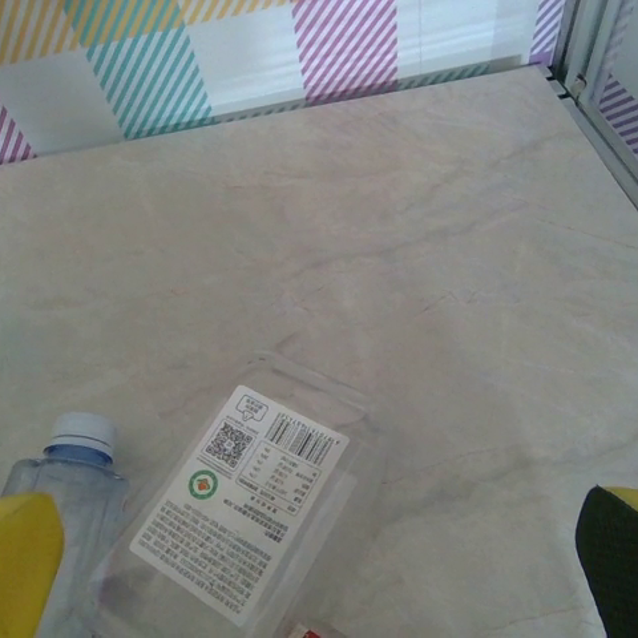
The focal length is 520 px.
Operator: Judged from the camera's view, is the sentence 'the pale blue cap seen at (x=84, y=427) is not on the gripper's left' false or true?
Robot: false
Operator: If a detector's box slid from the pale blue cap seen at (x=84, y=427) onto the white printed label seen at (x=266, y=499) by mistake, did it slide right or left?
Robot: right
